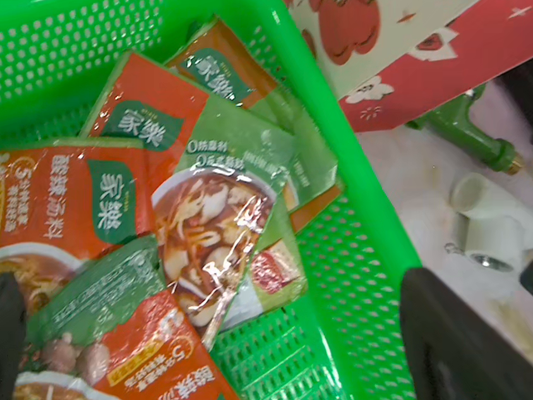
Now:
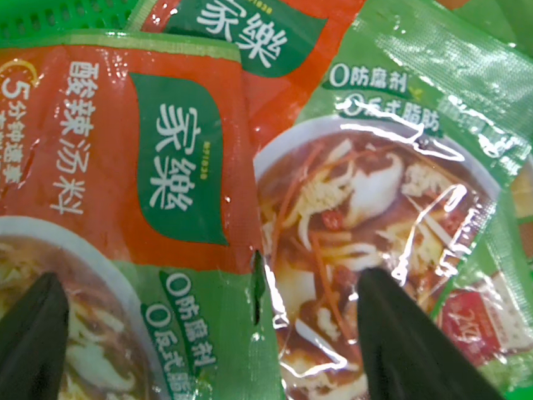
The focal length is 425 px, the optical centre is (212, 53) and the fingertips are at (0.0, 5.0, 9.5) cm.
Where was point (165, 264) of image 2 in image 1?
[107, 257]
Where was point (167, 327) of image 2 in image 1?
[109, 289]
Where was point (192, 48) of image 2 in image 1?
[118, 144]
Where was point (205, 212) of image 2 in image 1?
[127, 227]
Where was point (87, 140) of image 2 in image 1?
[63, 197]
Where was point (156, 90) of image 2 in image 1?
[100, 167]
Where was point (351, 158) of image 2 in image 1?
[202, 188]
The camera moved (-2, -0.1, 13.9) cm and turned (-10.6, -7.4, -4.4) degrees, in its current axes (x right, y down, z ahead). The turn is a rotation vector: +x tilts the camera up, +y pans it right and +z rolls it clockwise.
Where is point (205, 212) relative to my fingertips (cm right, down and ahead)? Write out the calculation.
Match in image 1: (127, 227)
Lens distortion: small, but non-square pixels can throw off triangulation
Depth by eye ≈ 12.4 cm
Right of the camera ≈ -0.2 cm
Down from the camera ≈ 4.3 cm
From the fingertips = (right, down, depth) - fingertips = (-0.2, 4.3, 12.4) - (0.0, 5.0, 9.5) = (-0.2, -0.7, 2.9) cm
Would closing now pinch that exact spot? no
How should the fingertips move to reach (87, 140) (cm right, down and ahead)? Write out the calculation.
Match in image 1: (63, 197)
Lens distortion: small, but non-square pixels can throw off triangulation
Depth by eye ≈ 12.5 cm
Right of the camera ≈ -3.7 cm
Down from the camera ≈ 2.4 cm
From the fingertips = (right, down, depth) - fingertips = (-3.7, 2.4, 12.5) - (0.0, 5.0, 9.5) = (-3.7, -2.6, 3.0) cm
Would closing now pinch that exact spot? no
